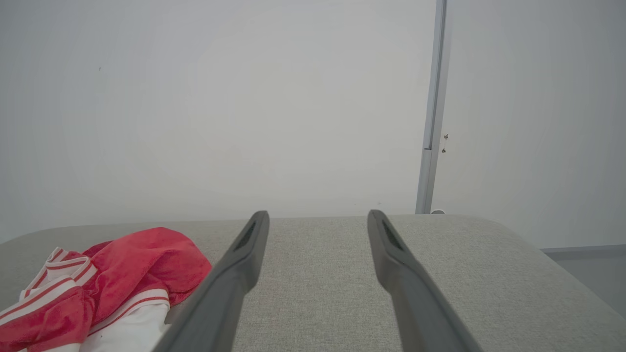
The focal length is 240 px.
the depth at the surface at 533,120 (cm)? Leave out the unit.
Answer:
62.8
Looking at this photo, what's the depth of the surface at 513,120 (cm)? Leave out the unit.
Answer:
62.9
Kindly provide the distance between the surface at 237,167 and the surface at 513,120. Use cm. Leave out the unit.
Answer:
73.8
